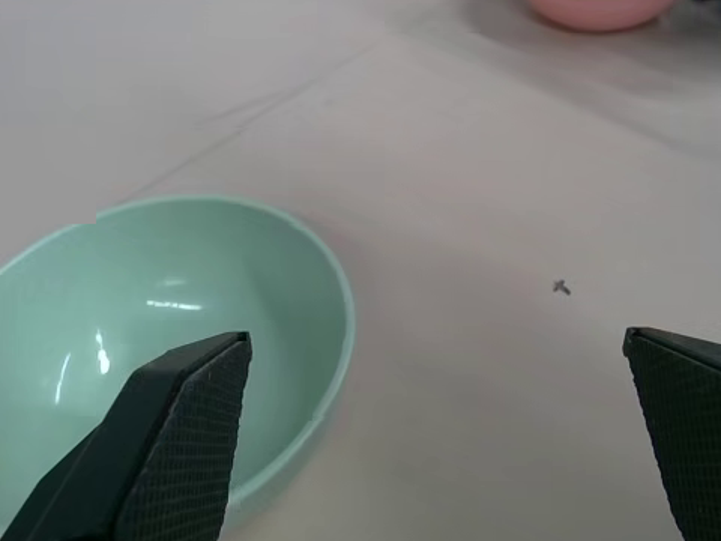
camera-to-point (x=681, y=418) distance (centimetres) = 8.3
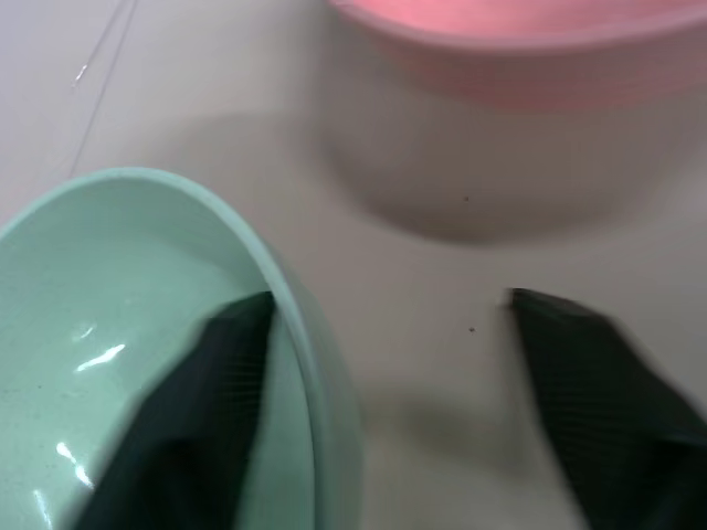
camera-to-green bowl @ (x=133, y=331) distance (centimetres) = 14.6
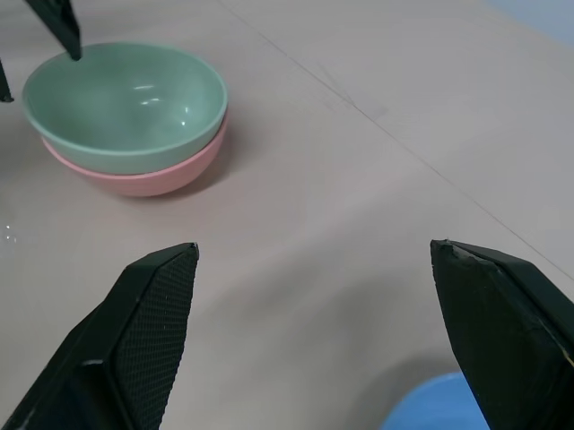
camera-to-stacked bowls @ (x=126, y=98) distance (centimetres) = 29.9
